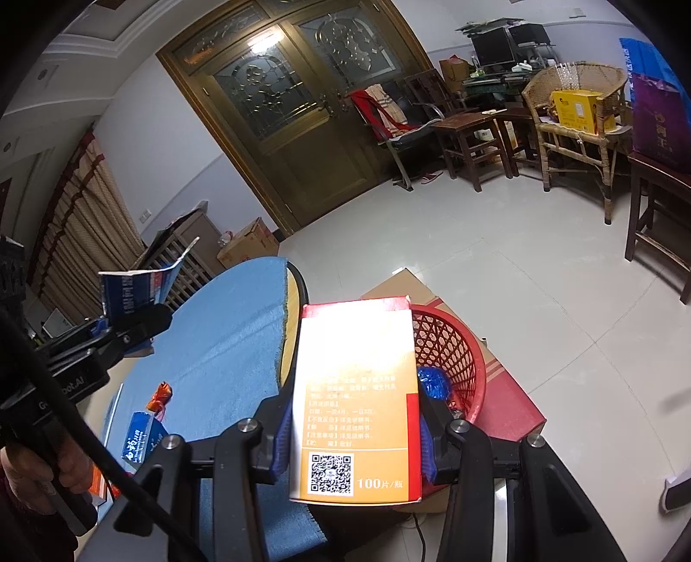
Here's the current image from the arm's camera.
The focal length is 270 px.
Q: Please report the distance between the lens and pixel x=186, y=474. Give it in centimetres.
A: Roughly 6 cm
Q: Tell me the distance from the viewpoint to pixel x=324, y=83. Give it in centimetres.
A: Roughly 184 cm
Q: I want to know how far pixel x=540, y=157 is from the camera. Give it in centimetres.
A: Roughly 108 cm
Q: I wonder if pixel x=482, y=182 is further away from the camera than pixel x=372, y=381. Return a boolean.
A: True
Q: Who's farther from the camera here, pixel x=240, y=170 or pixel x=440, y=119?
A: Pixel x=240, y=170
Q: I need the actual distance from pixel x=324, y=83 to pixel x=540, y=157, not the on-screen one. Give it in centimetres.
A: Roughly 196 cm
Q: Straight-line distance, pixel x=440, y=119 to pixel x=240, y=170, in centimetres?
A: Roughly 184 cm
